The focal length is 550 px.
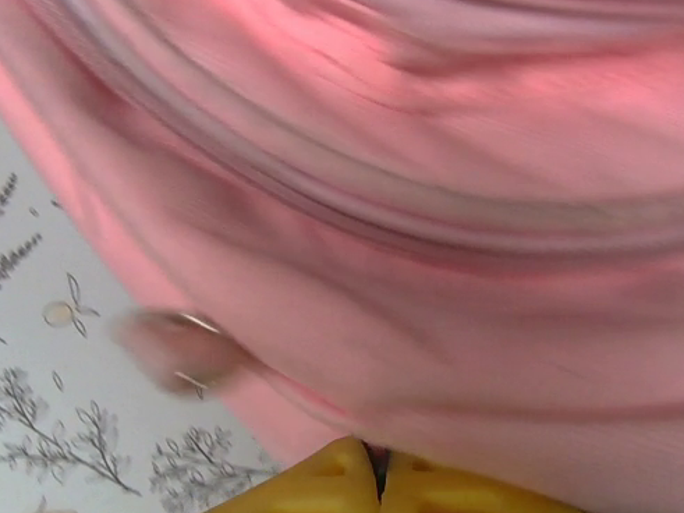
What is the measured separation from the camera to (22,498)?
14.8 cm

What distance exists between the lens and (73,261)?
0.598 feet

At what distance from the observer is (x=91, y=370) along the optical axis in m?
0.165

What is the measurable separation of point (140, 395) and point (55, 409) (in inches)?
0.93

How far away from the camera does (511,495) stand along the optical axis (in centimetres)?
6.9

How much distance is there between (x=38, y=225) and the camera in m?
0.188

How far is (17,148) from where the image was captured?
7.98 inches

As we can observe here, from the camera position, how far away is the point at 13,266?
7.10 inches

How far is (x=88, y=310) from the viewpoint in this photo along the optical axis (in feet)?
0.573

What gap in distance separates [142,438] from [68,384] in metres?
0.028

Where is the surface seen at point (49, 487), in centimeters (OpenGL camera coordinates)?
(-7.9, -6.2, -15.0)

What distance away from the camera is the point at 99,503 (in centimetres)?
14.8

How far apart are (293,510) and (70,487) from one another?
0.353 feet

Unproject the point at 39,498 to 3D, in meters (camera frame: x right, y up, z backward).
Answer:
(-0.081, -0.065, -0.149)

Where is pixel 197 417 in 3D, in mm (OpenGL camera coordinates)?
(-42, -47, -160)
